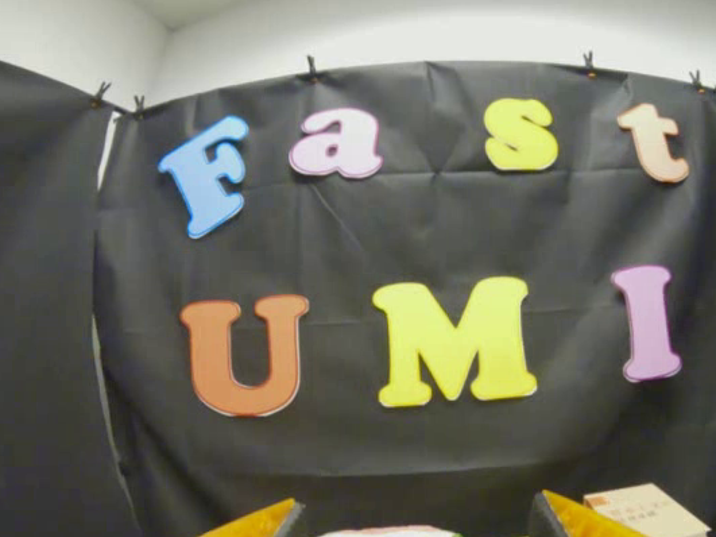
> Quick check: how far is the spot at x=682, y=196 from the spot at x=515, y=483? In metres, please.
They're about 0.968 m apart.
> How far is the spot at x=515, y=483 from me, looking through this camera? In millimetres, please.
Close to 839 mm.
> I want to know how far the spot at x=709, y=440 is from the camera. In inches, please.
About 30.3 in from the camera.
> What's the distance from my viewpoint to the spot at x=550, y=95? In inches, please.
Approximately 44.3 in.
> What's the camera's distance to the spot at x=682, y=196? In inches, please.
Roughly 37.4 in from the viewpoint.
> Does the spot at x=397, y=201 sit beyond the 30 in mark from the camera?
Yes.
